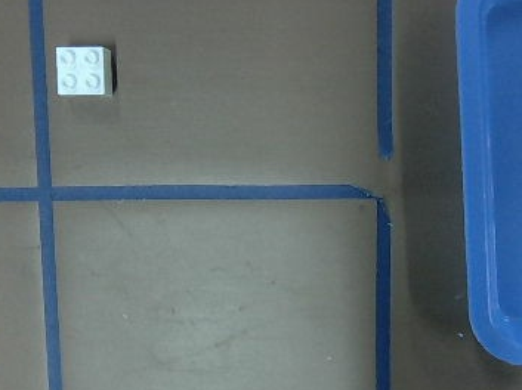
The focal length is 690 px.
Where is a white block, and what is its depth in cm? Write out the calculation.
Location: (83, 68)
Edges: (56, 70), (110, 70)
Span in pixels = 110 - 56 = 54 px
Physical span ≈ 3.6 cm
Depth = focal length · physical span / span in pixels = 690 · 3.6 / 54 = 46.0 cm
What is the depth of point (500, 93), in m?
0.463
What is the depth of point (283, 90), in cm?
47.2
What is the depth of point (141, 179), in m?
0.485
